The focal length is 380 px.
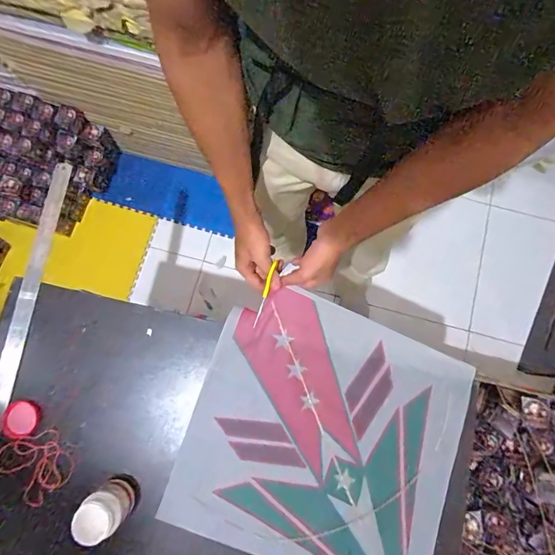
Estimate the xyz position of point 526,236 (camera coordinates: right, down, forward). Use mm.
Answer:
(973, -160, 1459)

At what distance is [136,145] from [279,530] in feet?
3.894

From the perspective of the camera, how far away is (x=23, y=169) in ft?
4.129

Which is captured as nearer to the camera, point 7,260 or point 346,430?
point 346,430

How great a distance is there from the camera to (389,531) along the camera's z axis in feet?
1.933

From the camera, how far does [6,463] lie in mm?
596

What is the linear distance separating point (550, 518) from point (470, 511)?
168mm

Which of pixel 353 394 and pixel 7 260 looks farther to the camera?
pixel 7 260

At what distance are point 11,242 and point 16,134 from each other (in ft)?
1.434

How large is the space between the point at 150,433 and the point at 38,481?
176 mm

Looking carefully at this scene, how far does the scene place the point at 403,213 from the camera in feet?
1.553

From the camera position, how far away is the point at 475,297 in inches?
54.76

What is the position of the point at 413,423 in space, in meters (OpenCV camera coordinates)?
(0.220, 0.234, 0.614)

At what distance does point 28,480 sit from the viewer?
0.591 meters

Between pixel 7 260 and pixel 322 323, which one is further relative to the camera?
pixel 7 260

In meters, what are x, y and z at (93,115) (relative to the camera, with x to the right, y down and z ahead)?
(-0.570, -0.503, 1.170)

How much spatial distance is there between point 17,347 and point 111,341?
5.93 inches

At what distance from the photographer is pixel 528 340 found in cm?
137.4

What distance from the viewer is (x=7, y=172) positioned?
48.07 inches

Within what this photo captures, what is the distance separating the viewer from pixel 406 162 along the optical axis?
17.00 inches

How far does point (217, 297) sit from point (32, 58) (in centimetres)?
88.2
